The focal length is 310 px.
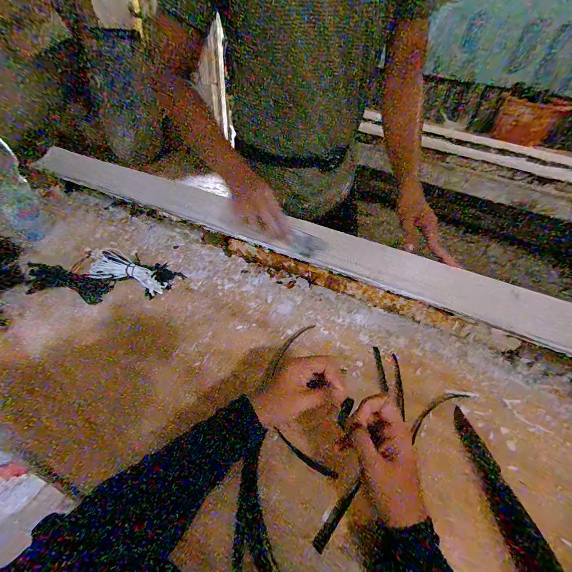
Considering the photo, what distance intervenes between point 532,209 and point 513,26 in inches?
11.51

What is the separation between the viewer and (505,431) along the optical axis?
17.10 inches

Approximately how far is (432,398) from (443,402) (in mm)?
15

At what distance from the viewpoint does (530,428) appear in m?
0.440

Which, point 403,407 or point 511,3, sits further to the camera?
point 511,3

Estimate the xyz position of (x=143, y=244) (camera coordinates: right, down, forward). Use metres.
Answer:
(-0.307, -0.090, 0.666)

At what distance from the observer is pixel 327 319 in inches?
21.77

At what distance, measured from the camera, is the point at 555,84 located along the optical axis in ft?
1.549

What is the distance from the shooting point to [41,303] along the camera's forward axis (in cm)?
49.8

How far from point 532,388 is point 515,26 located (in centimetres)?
57.9

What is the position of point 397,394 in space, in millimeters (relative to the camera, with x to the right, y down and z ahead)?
(165, 160, 455)

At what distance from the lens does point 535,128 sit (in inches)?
19.52

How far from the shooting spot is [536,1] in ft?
1.538

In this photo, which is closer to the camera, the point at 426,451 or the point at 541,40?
the point at 426,451

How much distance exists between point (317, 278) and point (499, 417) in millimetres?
360

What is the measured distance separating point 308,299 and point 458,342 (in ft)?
0.872

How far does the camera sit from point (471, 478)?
0.384m

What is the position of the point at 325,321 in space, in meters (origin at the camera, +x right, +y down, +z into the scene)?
(0.071, 0.063, 0.549)

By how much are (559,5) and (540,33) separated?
33mm

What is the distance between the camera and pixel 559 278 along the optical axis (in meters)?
0.484

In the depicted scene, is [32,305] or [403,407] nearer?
[403,407]
